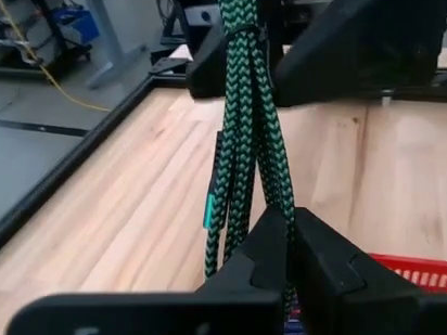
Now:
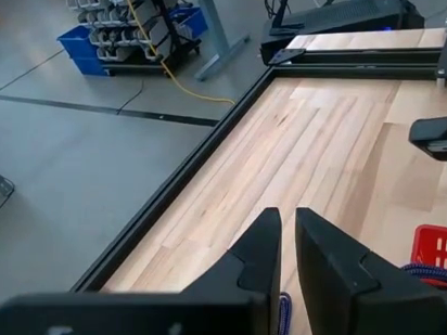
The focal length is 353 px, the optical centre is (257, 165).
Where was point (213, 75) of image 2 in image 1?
[105, 84]
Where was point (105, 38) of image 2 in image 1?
out of view
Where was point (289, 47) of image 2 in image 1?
[172, 56]
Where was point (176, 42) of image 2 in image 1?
[62, 46]
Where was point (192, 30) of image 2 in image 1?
[81, 35]
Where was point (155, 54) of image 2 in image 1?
[34, 58]
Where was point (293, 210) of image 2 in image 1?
[163, 235]
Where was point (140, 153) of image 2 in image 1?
[14, 169]
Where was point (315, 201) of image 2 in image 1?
[187, 222]
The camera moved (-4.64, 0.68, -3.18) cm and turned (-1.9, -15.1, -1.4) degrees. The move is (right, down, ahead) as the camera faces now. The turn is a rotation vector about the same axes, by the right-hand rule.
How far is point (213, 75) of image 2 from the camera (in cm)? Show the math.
Match in image 1: (105, 84)
Lens distortion: small
Without the rotation = (105, 84) rotated by (1.9, 15.1, 1.4) degrees = (207, 75)
Shift in x = 207 - 213 = -6 px, too small to triangulate
Estimated depth ~ 296.1 cm
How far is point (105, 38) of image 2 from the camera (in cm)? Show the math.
Match in image 1: out of view, so can't triangulate
Estimated depth ~ 332.0 cm
